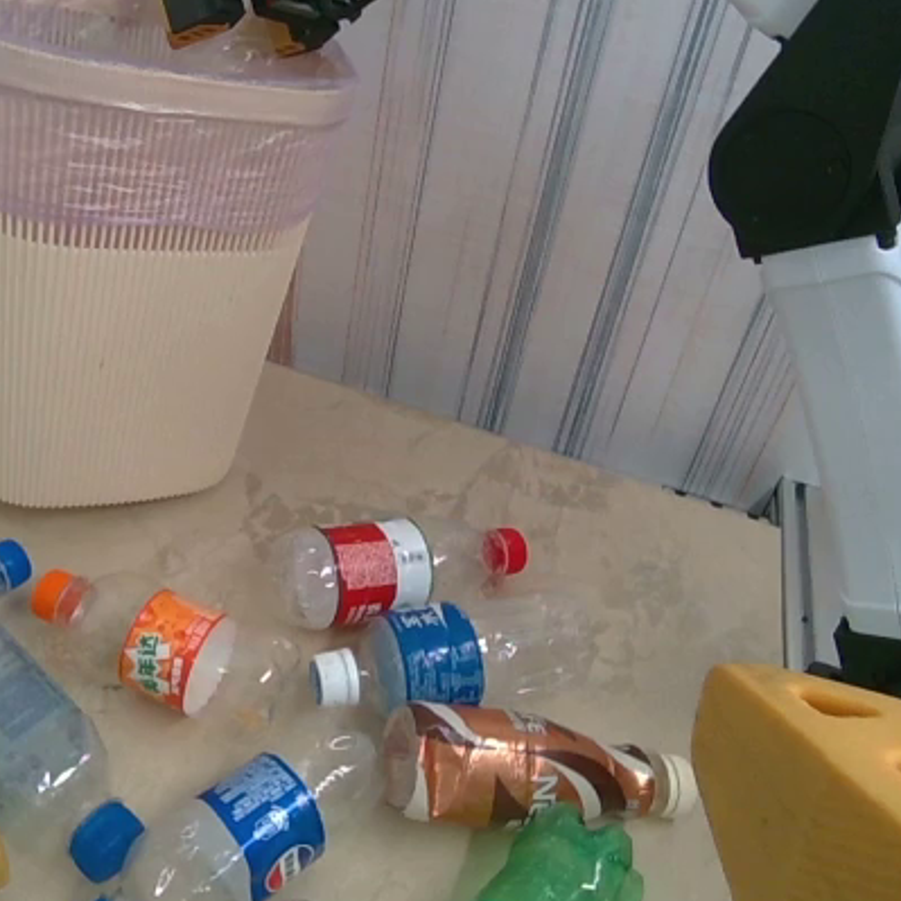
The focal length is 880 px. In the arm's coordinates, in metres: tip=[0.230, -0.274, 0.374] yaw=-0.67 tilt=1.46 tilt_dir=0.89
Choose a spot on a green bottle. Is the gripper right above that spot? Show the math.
Green bottle: at (567, 879)
Going straight down, the gripper lands: below the picture
Offset right in the picture ≈ 0.133 m
Offset up in the picture ≈ 0.151 m
Picture right, in the arm's axes = (cos(yaw), sin(yaw)) = (cos(-0.67), sin(-0.67)) = (0.784, -0.621)
Picture up, in the arm's axes = (-sin(yaw), cos(yaw)) = (0.621, 0.784)
Move = offset right × picture right + offset up × picture up = 0.133 × (0.784, -0.621) + 0.151 × (0.621, 0.784) = (0.198, 0.036) m
Target = tip + move = (0.230, -0.274) + (0.198, 0.036) = (0.428, -0.238) m
Distance to move = √(0.198² + 0.036²) = 0.201 m
Lined up (within 0.02 m)? 0.201 ≥ 0.02, so no
